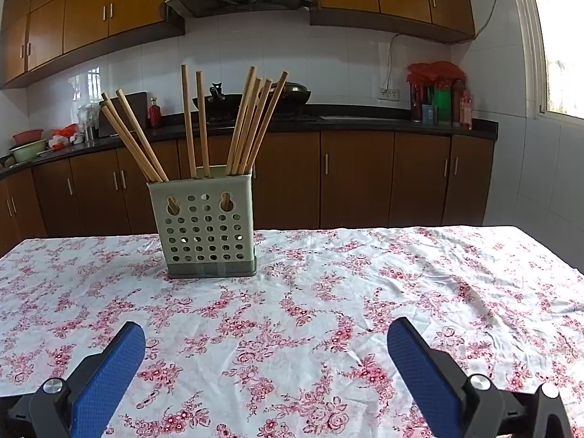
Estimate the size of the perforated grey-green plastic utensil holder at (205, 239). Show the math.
Real size ~ 12.9 cm
Edge pixels: (156, 225), (253, 219)
Apparent size = sqrt((253 - 156)**2 + (225 - 219)**2) = 97 px
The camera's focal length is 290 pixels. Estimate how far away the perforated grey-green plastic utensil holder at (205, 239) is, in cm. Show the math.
Distance = focal length * real size / apparent size = 290 * 12.9 / 97 = 38.6 cm
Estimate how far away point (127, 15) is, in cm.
127.2
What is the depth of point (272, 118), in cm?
151.8
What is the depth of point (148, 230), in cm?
165.8
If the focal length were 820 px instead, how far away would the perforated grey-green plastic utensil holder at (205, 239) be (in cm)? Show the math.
Distance = focal length * real size / apparent size = 820 * 12.9 / 97 = 109.1 cm
